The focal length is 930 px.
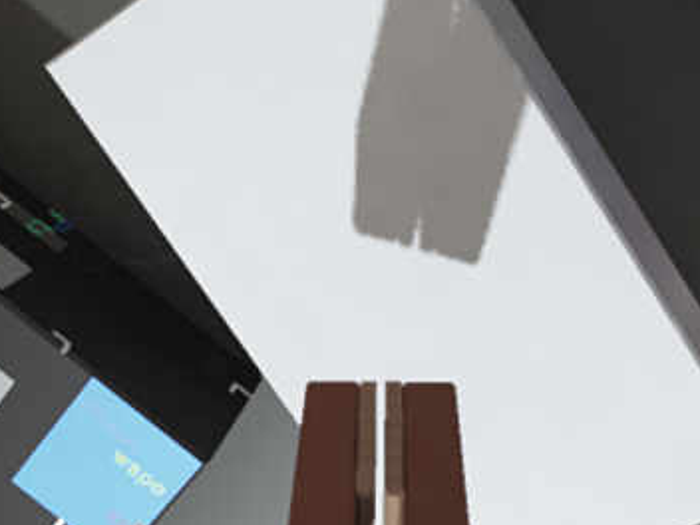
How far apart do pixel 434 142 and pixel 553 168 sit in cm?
1.5

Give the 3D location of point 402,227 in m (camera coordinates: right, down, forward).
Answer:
(0.007, -0.005, 0.120)

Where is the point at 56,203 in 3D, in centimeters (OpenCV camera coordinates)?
(-5.7, -1.2, 18.3)

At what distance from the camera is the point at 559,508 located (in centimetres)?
12.9

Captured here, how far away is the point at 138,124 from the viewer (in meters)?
0.122

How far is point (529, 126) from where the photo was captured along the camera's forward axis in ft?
0.367

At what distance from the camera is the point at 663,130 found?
0.507 ft

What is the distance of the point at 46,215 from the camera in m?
0.180

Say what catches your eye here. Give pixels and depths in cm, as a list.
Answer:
- block [420, 215]: 11.9 cm

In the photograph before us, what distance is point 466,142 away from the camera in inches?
4.49

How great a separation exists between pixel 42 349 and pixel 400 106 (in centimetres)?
7.8

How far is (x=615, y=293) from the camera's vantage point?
11.7 cm

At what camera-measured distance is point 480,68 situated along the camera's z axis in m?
0.111
